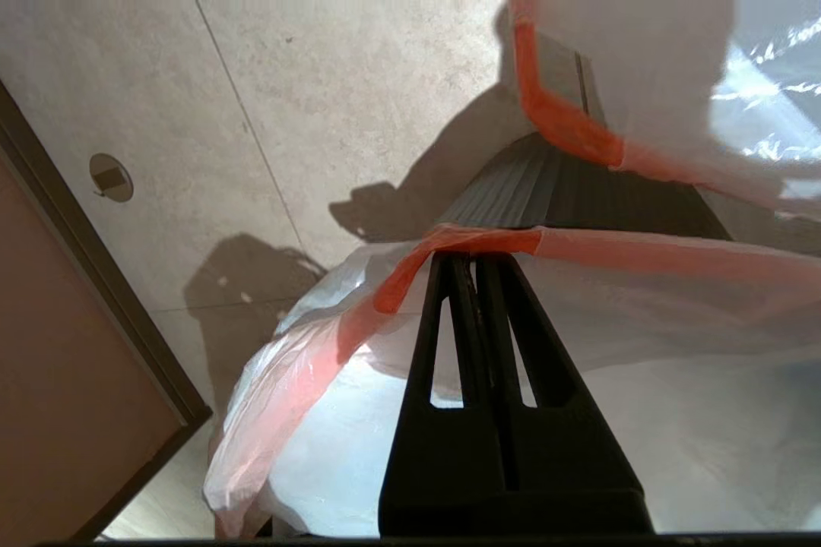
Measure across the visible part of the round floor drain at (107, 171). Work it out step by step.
True span ≈ 6.0 cm
Opposite edges: (99, 153), (122, 202)
Span in the image = √((122 - 99)² + (202 - 153)²) = 54 px
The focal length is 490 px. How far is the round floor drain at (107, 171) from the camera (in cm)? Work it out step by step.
Distance = focal length × true span / span in the image = 490 × 6.0 / 54 = 54.4 cm
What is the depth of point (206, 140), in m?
0.501
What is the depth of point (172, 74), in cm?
47.6
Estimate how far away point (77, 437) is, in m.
0.601
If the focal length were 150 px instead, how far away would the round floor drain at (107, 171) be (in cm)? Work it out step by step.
Distance = focal length × true span / span in the image = 150 × 6.0 / 54 = 16.7 cm
